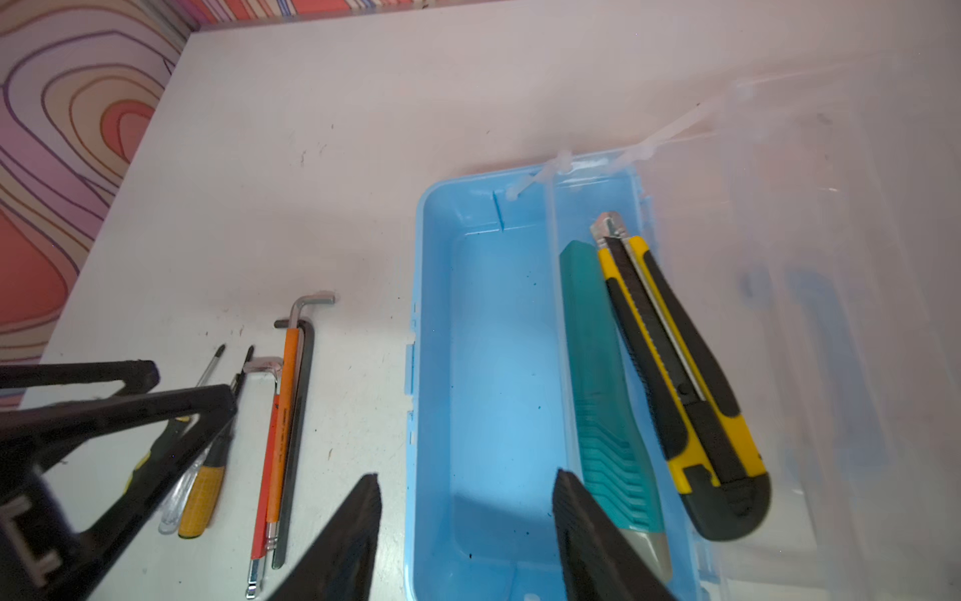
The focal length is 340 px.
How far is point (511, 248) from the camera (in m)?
0.306
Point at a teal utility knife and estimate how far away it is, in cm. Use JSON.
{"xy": [603, 396], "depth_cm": 17.3}
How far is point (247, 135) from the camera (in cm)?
44.5
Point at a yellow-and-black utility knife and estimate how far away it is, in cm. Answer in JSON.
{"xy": [686, 374], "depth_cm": 17.0}
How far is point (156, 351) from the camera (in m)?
0.386
